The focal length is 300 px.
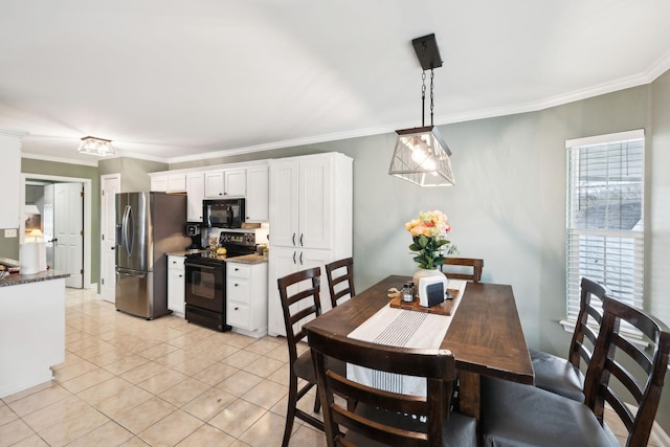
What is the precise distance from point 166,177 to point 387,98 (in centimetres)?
381

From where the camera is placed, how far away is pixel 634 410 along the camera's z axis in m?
2.36

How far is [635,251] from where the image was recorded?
2186 mm

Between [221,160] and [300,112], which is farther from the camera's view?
[221,160]

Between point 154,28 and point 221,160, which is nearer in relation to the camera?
point 154,28

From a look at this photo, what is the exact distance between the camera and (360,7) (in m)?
1.47

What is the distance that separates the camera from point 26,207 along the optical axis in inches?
199

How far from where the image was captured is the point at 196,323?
3.98 meters

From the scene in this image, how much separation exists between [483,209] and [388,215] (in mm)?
934

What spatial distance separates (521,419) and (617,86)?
8.08 feet

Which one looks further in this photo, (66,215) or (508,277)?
(66,215)

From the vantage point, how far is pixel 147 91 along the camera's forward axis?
2465 millimetres

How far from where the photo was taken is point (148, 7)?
147 cm

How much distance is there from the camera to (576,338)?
1.82 meters

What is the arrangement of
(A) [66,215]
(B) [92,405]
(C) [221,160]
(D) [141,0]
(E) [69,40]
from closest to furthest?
(D) [141,0] < (E) [69,40] < (B) [92,405] < (C) [221,160] < (A) [66,215]

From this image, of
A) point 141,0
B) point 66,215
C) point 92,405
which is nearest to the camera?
point 141,0

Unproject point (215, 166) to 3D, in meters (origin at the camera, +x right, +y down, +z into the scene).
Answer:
(-1.69, -0.80, 4.26)

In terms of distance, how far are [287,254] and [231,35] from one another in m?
2.32

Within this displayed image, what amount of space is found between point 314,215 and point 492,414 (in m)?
2.38

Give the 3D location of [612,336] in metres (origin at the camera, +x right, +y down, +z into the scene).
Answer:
(1.25, 0.51, 1.36)

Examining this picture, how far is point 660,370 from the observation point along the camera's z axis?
3.20 ft

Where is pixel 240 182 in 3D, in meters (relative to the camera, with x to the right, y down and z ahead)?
(-1.27, -0.55, 4.05)

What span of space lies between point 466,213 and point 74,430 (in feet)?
11.5
